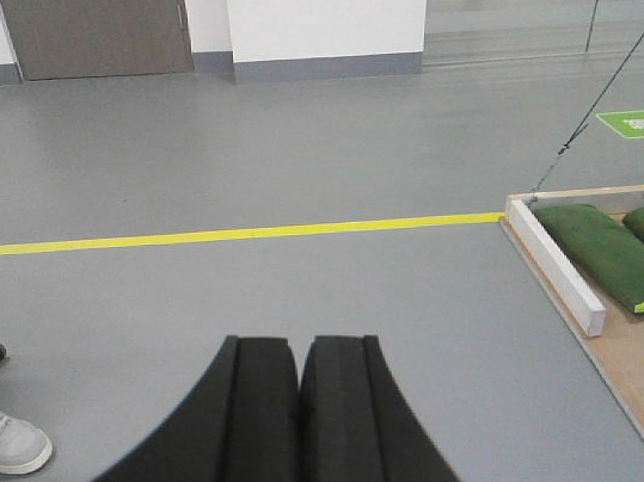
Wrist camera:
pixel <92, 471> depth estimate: 1.11 m
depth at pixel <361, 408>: 0.11 m
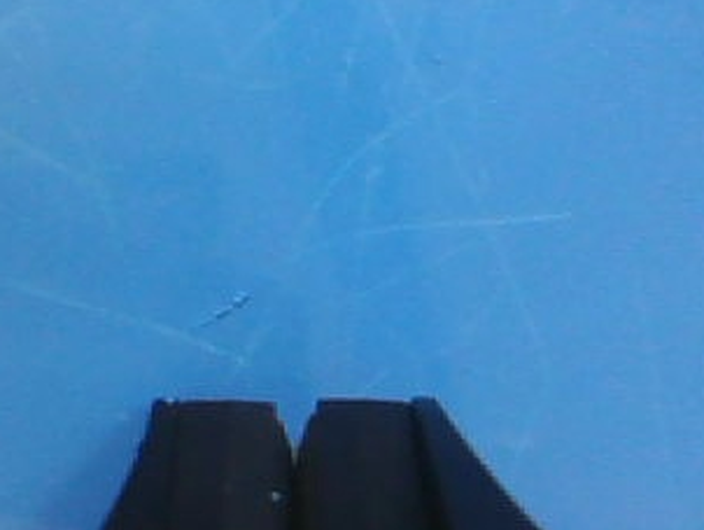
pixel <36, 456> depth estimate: 0.12 m
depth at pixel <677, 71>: 0.14 m
